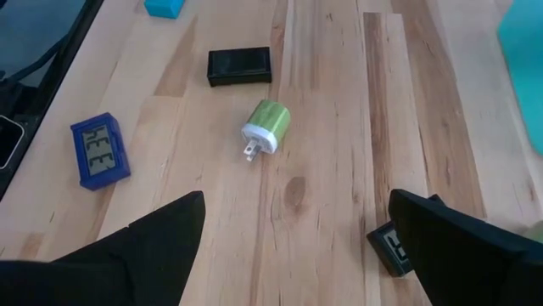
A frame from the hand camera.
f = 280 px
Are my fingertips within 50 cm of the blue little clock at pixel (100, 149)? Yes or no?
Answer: Yes.
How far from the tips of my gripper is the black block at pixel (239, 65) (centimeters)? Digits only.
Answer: 19.5
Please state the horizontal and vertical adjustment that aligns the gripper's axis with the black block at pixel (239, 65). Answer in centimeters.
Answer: left 4.7; up 4.1
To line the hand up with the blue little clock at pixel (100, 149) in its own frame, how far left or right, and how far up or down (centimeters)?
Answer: left 16.5; down 2.5
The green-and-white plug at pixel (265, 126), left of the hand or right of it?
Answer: left
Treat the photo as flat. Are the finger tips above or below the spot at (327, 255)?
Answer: Above.
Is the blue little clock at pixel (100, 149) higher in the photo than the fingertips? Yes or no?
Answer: Yes.
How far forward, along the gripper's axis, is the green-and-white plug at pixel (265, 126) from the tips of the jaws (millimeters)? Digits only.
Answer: 120
